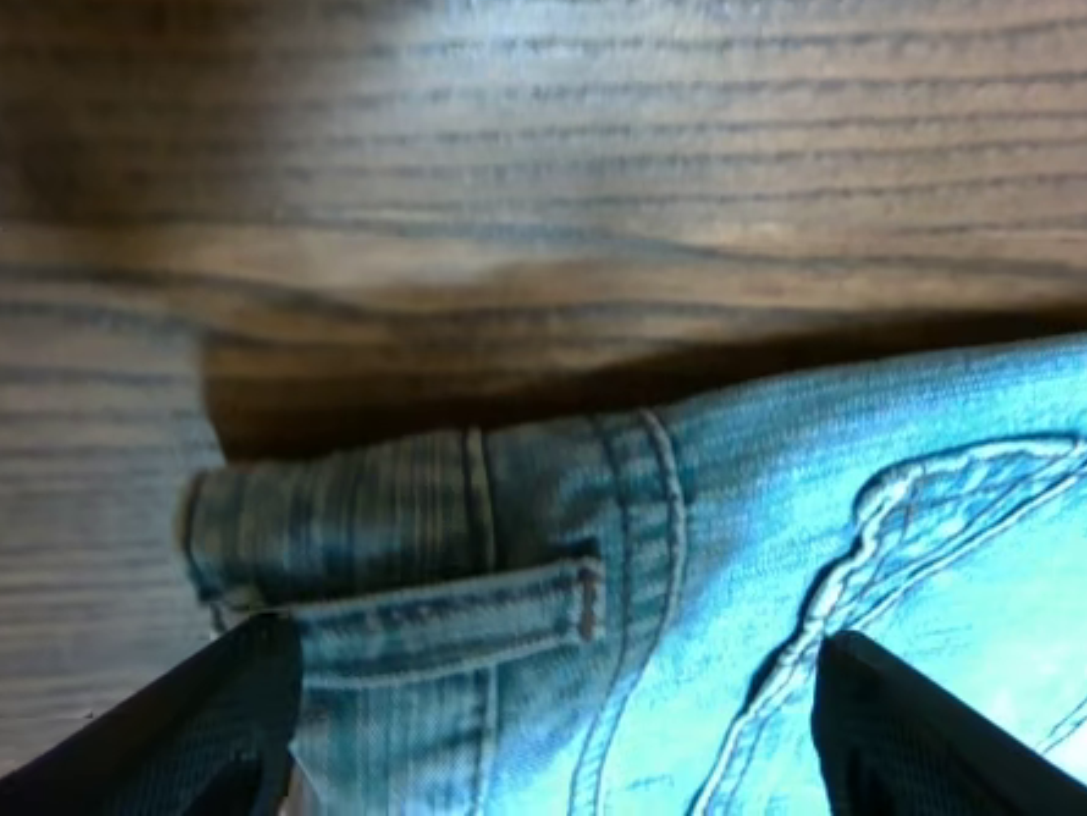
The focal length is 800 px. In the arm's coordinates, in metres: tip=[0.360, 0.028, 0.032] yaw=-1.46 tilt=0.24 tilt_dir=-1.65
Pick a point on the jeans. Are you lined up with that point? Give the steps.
Jeans: at (1046, 509)
Spot straight below the gripper: (540, 600)
Error right in the image ~ 0.107 m
Error up in the image ~ -0.021 m (measured in the arm's xy plane; from this camera angle, the point appears above the landing spot)
Image right, in the arm's axes = (cos(yaw), sin(yaw)) = (cos(-1.46), sin(-1.46)) = (0.111, -0.994)
Image up, in the arm's axes = (-sin(yaw), cos(yaw)) = (0.994, 0.111)
Move = error right * image right + error up * image up = 0.107 * (0.111, -0.994) + (-0.021) * (0.994, 0.111) = (-0.009, -0.109) m
Goal = tip + move = (0.360, 0.028) + (-0.009, -0.109) = (0.351, -0.081) m
Distance to move = sqrt((-0.009)**2 + (-0.109)**2) = 0.109 m
Lined up (within 0.02 m)? 0.109 >= 0.02, so no
